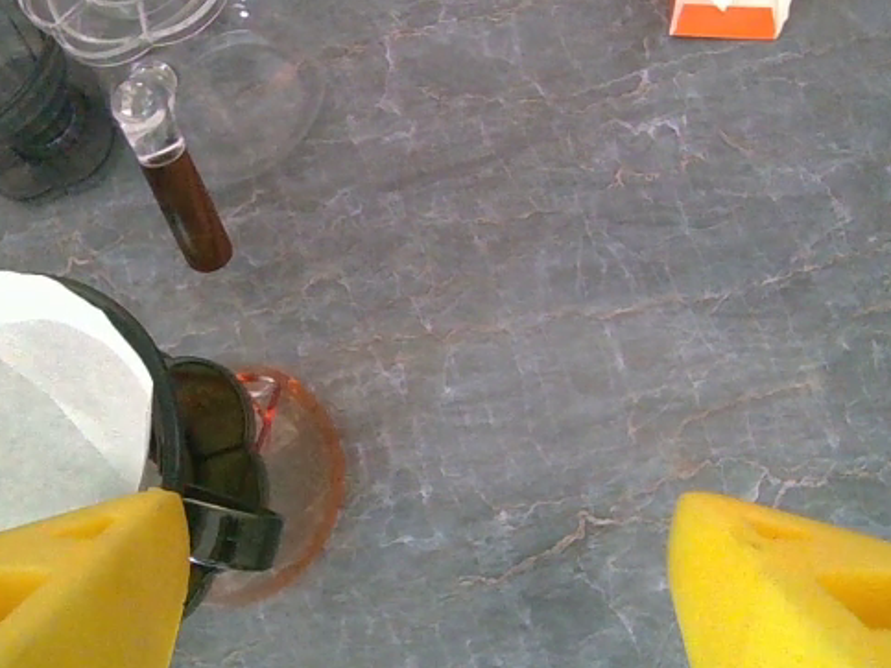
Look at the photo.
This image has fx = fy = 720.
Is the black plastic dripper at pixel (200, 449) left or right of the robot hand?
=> left
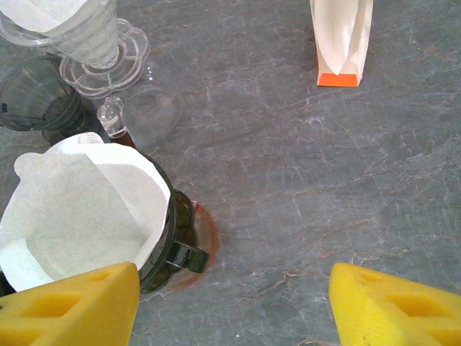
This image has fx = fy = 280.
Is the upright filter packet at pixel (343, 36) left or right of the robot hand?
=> right
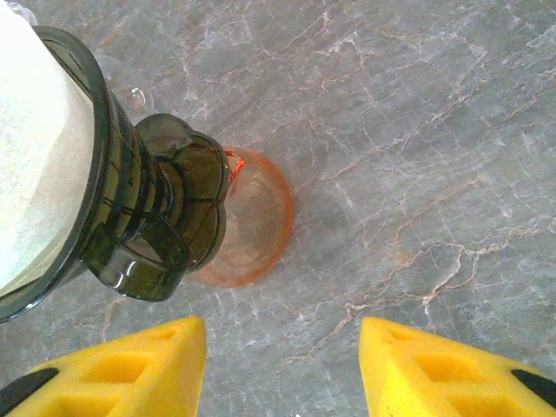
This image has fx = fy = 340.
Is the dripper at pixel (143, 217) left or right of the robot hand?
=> left
